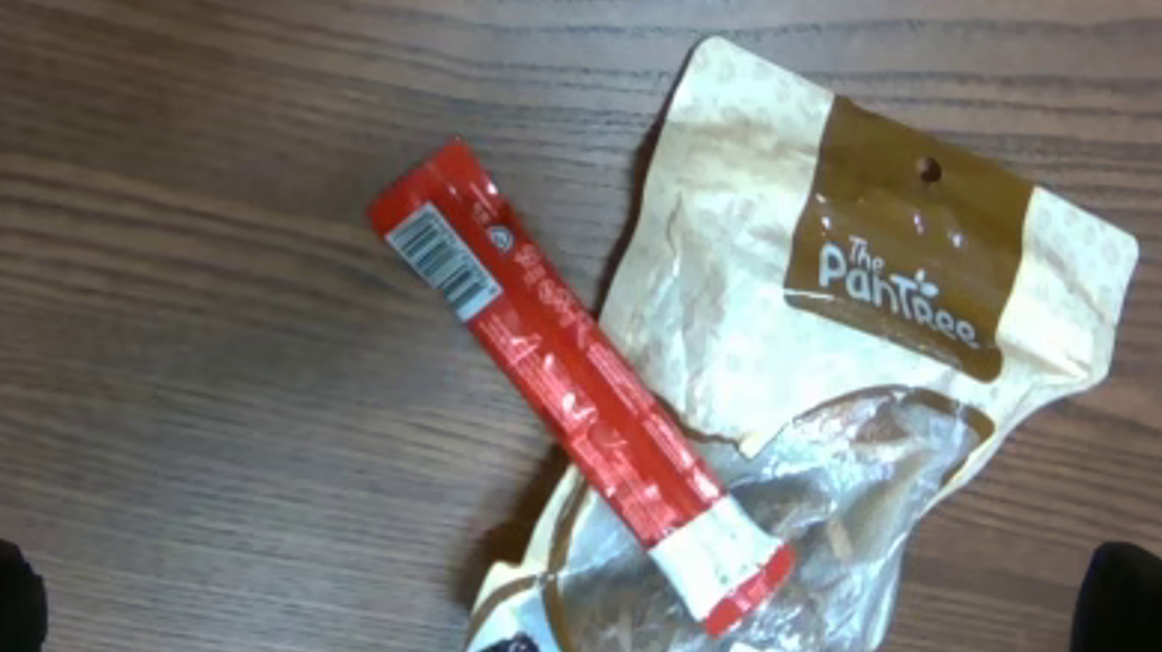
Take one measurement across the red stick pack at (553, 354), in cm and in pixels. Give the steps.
Actual size ≈ 15.6 cm
Endpoints: (409, 173), (755, 606)
Apparent size = √((755 − 409)² + (606 − 173)²) = 554 px
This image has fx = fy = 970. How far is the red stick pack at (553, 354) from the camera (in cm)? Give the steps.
Distance = focal length × actual size ÷ apparent size = 970 × 15.6 ÷ 554 = 27.3 cm
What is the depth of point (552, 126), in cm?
26.7
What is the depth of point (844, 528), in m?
0.283
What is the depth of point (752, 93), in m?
0.268
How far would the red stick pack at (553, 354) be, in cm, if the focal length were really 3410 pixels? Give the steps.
Distance = focal length × actual size ÷ apparent size = 3410 × 15.6 ÷ 554 = 96.0 cm
